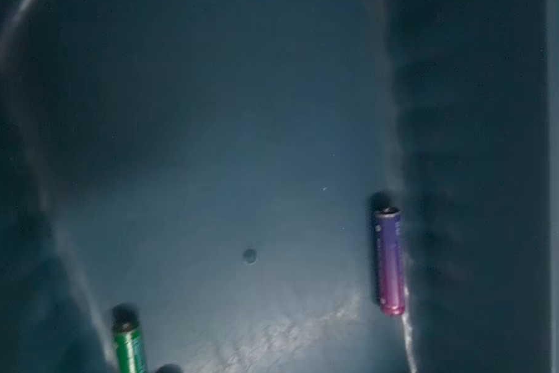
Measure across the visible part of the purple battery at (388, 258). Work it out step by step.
True span ≈ 4.6 cm
Opposite edges: (386, 207), (392, 315)
Span in the image = sqrt((392 - 386)^2 + (315 - 207)^2) = 108 px
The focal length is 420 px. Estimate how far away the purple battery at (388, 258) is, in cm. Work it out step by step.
Depth = focal length * true span / span in the image = 420 * 4.6 / 108 = 17.9 cm
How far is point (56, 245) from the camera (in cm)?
15.2
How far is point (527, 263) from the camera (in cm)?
13.0
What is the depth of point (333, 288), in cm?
18.1
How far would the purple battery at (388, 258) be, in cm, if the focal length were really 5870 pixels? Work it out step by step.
Depth = focal length * true span / span in the image = 5870 * 4.6 / 108 = 250.0 cm
